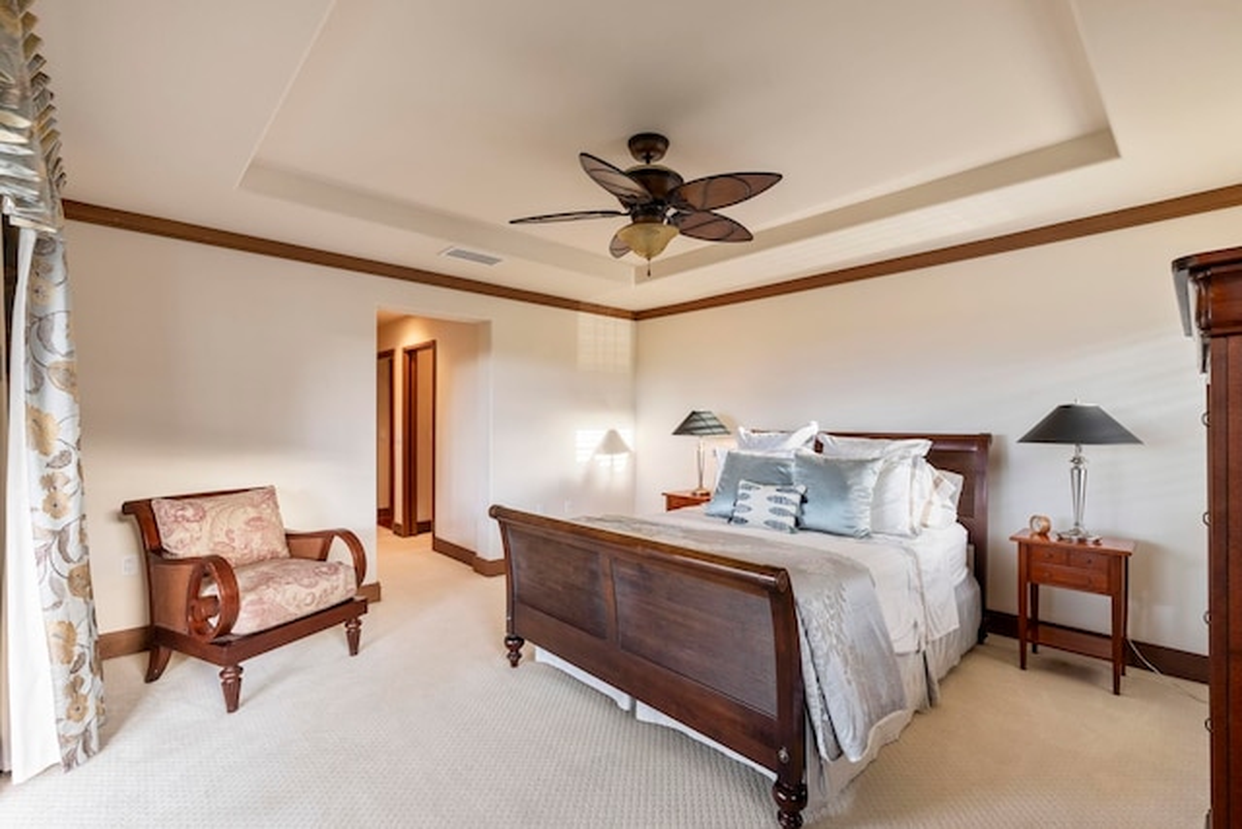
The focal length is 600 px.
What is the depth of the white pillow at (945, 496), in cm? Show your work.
Edge pixels: (945, 470), (939, 528)
Real span ≈ 34.3 cm
Apparent span = √((945 - 939)² + (528 - 470)²) = 58 px
Distance from the camera = focal length × real span / apparent span = 600 × 34.3 / 58 = 354.8 cm
